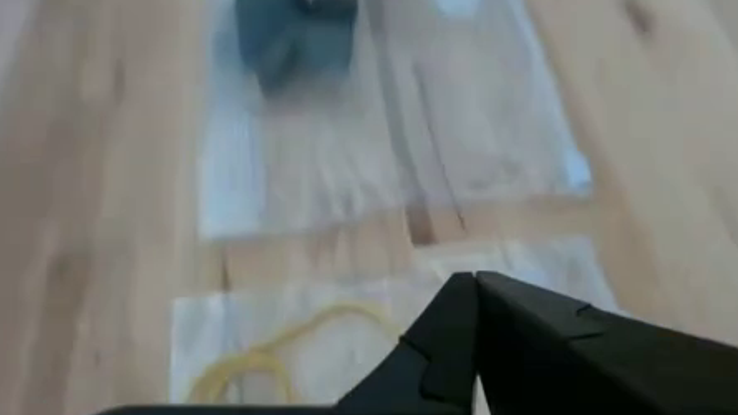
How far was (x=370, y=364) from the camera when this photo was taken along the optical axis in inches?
7.02

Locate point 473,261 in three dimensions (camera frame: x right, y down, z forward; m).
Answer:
(0.039, 0.020, 0.195)

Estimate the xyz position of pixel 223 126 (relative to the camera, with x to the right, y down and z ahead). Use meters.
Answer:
(-0.061, -0.034, 0.233)

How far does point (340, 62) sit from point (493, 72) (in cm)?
7.1

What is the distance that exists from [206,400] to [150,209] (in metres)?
0.078

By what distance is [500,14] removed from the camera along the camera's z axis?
0.860 feet

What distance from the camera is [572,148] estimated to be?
0.218 m

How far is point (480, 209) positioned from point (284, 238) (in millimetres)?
75

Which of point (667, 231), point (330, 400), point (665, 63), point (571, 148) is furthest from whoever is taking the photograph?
point (665, 63)

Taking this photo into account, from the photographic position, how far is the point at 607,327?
6.7cm

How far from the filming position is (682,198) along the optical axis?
0.664 feet

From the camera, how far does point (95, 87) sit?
0.250m

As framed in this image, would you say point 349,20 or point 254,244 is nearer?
point 254,244

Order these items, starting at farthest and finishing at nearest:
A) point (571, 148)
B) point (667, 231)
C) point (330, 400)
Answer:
point (571, 148), point (667, 231), point (330, 400)

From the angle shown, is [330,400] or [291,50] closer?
[330,400]

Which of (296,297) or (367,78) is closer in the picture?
(296,297)

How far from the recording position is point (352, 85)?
24.3 cm

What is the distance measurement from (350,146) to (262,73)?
58mm

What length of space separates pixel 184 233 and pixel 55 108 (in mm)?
92

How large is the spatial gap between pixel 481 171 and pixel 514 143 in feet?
0.069

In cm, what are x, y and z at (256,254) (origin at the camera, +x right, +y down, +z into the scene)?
(-4.1, 1.7, 20.1)

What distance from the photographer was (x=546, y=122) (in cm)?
22.6

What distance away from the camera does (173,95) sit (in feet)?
0.802
